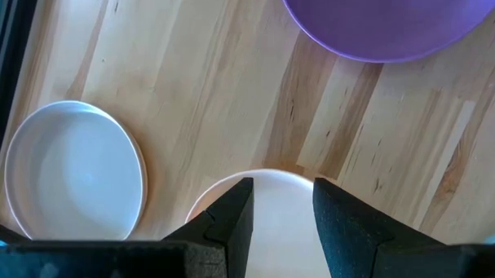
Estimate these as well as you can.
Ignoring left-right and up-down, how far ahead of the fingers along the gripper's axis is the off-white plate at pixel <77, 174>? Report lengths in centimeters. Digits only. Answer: 19.3
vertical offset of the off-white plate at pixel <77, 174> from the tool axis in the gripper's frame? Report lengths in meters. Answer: down by 0.090
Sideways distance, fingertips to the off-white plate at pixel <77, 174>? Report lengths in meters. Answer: left by 0.239
